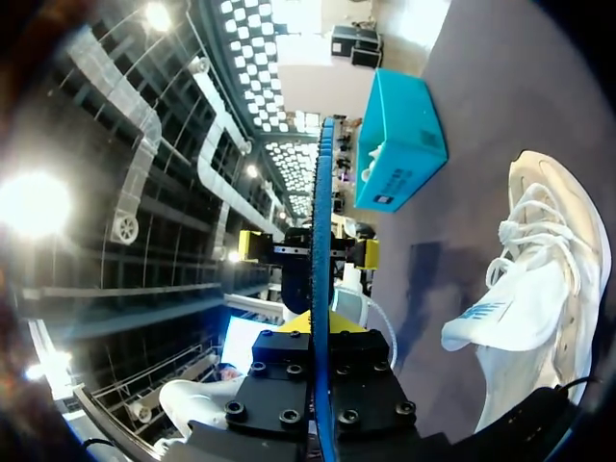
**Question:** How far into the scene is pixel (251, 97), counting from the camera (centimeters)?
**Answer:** approx. 543.4 centimeters

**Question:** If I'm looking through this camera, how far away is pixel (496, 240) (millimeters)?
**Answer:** approx. 202 millimeters

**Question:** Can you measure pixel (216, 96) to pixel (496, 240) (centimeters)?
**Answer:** approx. 735.4 centimeters

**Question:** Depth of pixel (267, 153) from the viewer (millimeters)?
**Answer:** approx. 7666 millimeters

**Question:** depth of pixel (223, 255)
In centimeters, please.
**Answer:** approx. 701.3 centimeters

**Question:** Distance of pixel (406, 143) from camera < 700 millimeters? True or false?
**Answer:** true

